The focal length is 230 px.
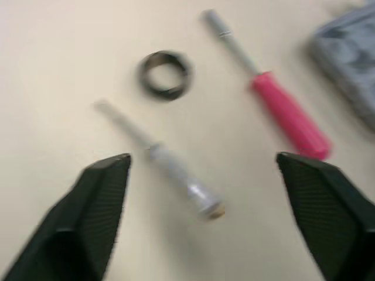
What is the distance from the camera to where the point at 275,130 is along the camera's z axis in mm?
194

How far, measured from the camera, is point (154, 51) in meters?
0.202

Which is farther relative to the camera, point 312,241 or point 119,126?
point 119,126

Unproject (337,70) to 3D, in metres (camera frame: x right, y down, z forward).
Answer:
(0.142, -0.068, 0.209)

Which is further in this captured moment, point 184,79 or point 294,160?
point 184,79

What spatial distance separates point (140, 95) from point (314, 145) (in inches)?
5.57

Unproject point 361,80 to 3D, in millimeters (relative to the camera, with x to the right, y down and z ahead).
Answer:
(161, -57, 205)

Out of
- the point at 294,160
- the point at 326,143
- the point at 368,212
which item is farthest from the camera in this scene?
the point at 326,143

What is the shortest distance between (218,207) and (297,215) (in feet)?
0.278

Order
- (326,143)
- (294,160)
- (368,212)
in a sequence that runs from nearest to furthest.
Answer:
(368,212)
(294,160)
(326,143)

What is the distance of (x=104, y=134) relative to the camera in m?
0.171

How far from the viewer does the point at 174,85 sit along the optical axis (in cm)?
19.3

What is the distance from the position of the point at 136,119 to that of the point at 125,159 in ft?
0.284

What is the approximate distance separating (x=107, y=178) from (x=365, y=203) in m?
0.075

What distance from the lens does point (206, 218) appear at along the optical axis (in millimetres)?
165

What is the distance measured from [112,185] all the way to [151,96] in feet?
0.399

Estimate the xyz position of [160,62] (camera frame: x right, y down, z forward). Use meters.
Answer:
(-0.021, -0.070, 0.197)

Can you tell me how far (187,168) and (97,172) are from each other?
0.348 feet

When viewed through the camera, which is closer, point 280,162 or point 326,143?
point 280,162

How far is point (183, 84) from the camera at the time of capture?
19.2 cm

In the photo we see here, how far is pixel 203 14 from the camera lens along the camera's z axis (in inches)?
8.87

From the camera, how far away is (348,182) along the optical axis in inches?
2.62

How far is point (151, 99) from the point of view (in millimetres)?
187
